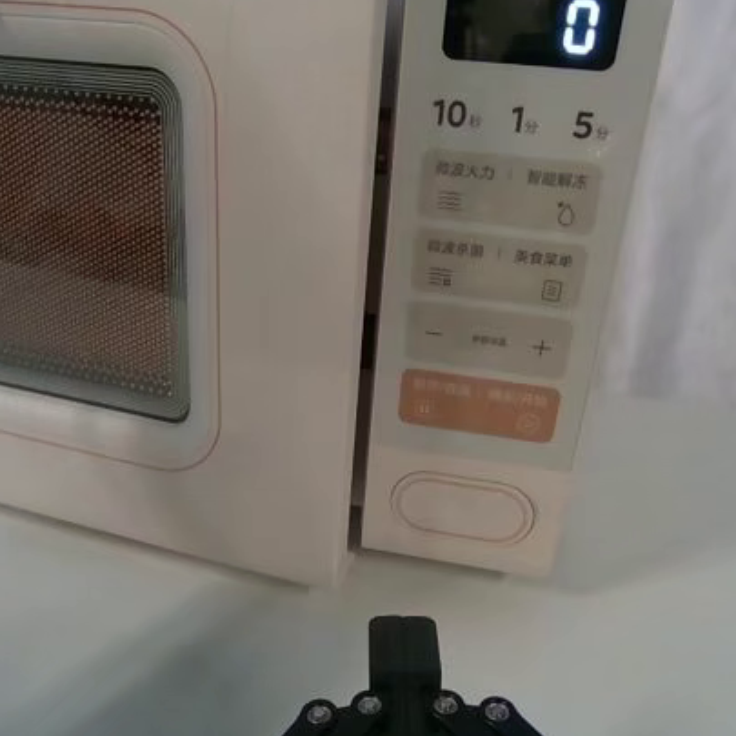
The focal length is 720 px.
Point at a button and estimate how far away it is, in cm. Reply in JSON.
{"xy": [446, 506], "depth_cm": 29.2}
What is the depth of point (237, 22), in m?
0.203
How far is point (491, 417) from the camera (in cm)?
27.1
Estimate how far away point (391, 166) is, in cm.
24.2
